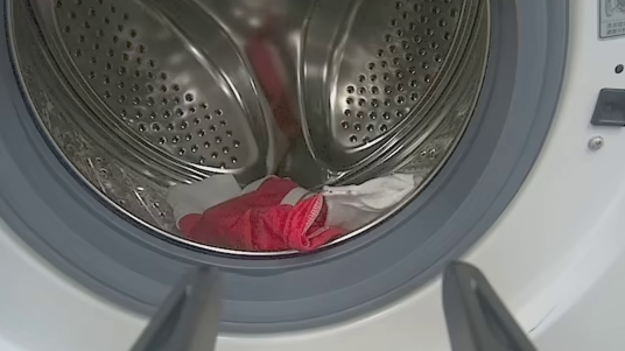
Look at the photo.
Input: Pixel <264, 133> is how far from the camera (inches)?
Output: The depth is 28.5 in.
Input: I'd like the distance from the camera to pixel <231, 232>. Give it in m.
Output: Pixel <231, 232> sits about 0.430 m away.
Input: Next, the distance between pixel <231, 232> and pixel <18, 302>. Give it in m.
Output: Best guess: 0.150 m.
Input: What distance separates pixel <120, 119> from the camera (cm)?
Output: 70.4 cm, roughly.
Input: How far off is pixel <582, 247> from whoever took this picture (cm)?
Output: That's 36.8 cm.
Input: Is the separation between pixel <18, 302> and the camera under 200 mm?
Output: no
